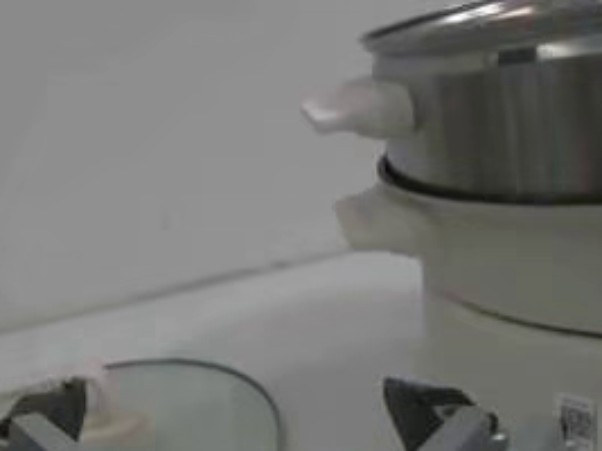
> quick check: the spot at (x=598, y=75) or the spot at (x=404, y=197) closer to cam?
That would be the spot at (x=598, y=75).
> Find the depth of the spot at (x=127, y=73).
68.7 cm or so.
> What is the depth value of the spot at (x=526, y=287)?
I'd estimate 32.6 cm.
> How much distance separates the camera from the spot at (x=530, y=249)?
Roughly 31.5 cm.
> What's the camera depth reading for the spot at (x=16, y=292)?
Close to 73.0 cm.
